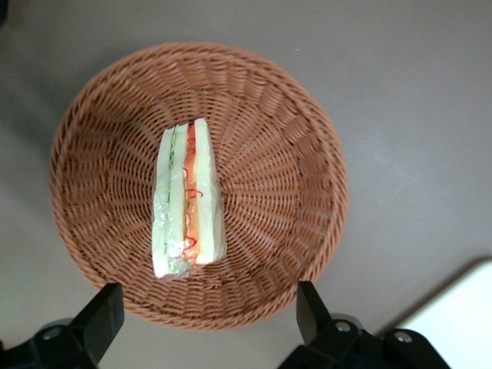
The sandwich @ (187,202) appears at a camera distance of 248 millimeters.
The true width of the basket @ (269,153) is 287 millimeters.
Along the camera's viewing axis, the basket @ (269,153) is 318 millimeters out.
